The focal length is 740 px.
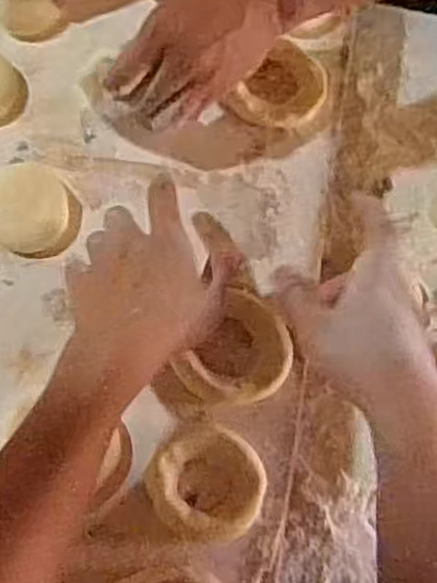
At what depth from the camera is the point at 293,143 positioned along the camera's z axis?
0.60 meters

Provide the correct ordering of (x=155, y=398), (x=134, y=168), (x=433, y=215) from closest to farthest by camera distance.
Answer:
(x=155, y=398), (x=134, y=168), (x=433, y=215)

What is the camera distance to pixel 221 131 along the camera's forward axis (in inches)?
23.51

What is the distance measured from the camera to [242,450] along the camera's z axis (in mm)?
504

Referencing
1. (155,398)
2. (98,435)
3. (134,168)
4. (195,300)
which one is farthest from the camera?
(134,168)

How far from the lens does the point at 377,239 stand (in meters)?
0.48

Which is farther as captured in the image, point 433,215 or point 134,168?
point 433,215

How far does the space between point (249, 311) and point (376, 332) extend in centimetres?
12.1

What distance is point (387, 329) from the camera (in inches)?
17.62

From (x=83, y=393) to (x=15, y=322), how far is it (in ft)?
0.41

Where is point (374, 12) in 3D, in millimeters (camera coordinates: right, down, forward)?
(132, -241, 699)

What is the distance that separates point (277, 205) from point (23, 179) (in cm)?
19.1

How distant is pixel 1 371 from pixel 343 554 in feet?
0.96

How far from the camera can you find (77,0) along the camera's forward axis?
1.967 ft

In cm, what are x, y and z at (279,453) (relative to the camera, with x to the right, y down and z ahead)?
(4.2, 11.4, 52.1)

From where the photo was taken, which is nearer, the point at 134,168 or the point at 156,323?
the point at 156,323

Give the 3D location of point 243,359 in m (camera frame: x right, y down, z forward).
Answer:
(0.017, 0.049, 0.530)

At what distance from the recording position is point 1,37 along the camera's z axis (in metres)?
0.58

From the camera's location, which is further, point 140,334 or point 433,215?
point 433,215

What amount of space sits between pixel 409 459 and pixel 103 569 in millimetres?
202

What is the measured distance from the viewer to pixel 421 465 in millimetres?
433

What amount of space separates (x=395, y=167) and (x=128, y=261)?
1.053ft

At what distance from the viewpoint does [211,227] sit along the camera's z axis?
570 millimetres
